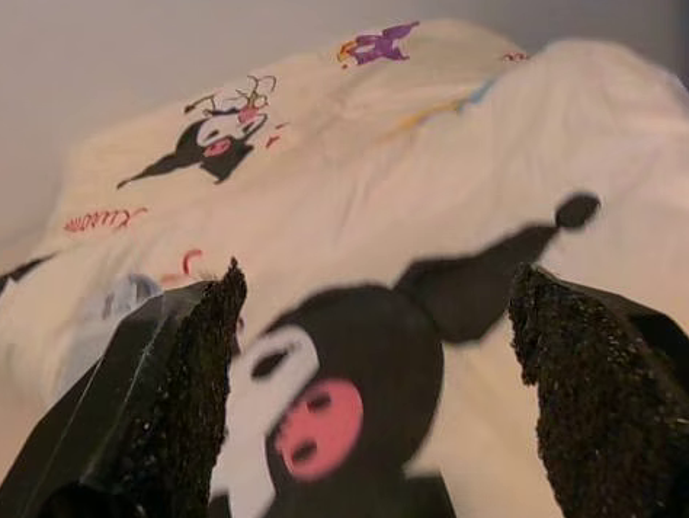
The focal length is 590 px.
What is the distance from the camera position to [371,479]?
0.661 feet

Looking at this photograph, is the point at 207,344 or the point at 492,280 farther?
the point at 492,280

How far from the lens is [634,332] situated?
7.8cm

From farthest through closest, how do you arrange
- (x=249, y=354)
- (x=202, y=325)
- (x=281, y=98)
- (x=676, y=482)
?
(x=281, y=98)
(x=249, y=354)
(x=202, y=325)
(x=676, y=482)

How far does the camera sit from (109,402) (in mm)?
66

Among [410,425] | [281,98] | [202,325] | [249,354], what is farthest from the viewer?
[281,98]

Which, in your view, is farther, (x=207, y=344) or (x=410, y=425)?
(x=410, y=425)

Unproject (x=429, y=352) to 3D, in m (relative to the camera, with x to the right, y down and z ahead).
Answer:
(0.033, 0.037, 0.232)

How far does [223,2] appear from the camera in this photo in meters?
0.822

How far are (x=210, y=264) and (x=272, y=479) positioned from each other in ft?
0.648

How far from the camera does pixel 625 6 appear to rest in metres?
0.914

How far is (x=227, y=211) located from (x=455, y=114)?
6.90 inches

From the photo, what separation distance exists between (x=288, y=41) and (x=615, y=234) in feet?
2.373

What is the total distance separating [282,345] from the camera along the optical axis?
27.7 cm

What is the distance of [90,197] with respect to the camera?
2.545ft

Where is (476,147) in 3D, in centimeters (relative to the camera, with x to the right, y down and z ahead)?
(7.3, -6.2, 33.4)

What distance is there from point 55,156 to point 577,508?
937 mm

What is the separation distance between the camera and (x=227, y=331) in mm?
104

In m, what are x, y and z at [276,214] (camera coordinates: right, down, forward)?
(-0.046, -0.029, 0.394)

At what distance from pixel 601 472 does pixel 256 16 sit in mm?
862

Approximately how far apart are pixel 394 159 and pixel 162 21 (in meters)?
0.597

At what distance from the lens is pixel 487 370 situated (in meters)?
0.215
